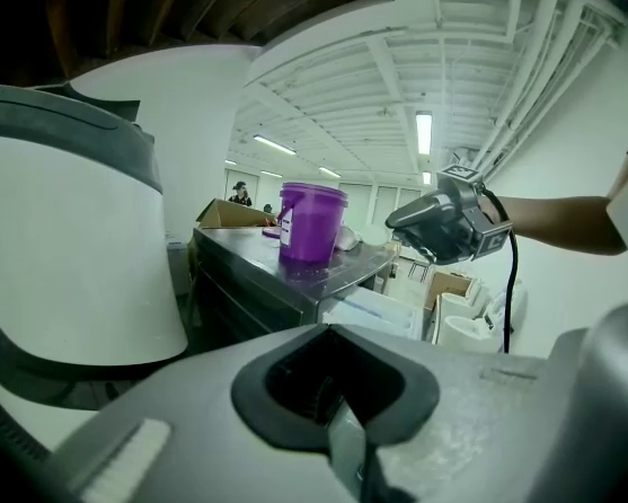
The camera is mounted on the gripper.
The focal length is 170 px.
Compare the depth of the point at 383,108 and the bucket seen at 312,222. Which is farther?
point at 383,108
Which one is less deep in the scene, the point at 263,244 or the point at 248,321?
point at 248,321
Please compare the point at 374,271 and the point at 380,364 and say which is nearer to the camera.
point at 380,364
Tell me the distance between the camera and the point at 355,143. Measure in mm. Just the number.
3178
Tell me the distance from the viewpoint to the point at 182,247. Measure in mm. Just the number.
841
